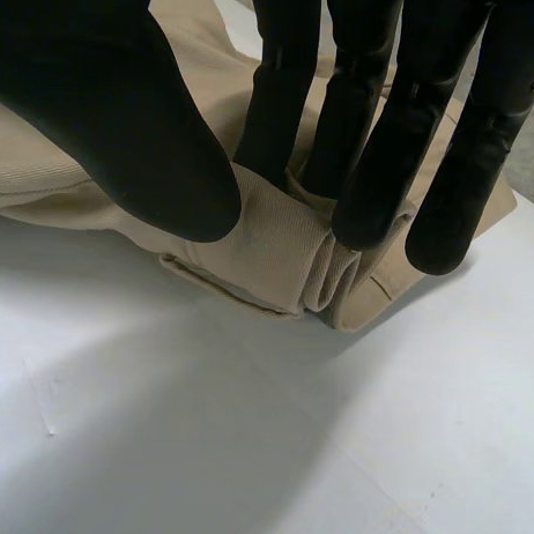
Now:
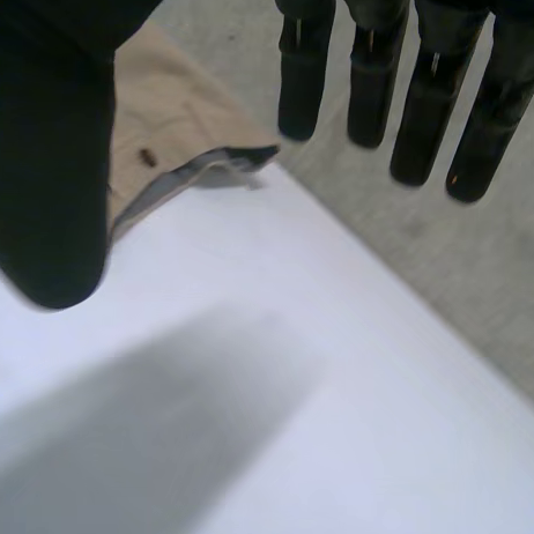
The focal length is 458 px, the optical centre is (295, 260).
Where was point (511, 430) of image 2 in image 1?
out of view
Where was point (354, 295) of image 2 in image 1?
[511, 234]
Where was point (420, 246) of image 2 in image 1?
out of view
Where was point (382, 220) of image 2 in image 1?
[523, 150]
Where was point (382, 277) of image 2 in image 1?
[532, 214]
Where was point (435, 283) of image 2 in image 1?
out of view
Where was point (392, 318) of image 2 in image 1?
out of view
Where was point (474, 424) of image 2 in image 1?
out of view
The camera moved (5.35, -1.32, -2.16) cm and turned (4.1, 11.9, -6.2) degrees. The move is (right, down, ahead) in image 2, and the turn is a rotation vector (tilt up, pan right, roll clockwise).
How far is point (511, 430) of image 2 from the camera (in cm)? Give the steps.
Match in image 1: out of view, so can't triangulate
Estimated depth ≈ 54.0 cm
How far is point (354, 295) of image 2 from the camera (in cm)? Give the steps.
Match in image 1: (511, 234)
Lens distortion: small
Corrected for the turn = (511, 234) rotated by (-4.1, -11.9, 6.2) degrees = (404, 284)
Parallax in x = 404 − 354 = 50 px
Pixels from centre = 404 − 295 = 109 px
Depth = (focal length × move right − pixels from centre × move ahead) ÷ parallax = (458 × 5.35 − 109 × (-2.16)) ÷ 50 = (2450.3 − (-235.44)) ÷ 50 = 2685.74 ÷ 50 = 53.7 cm
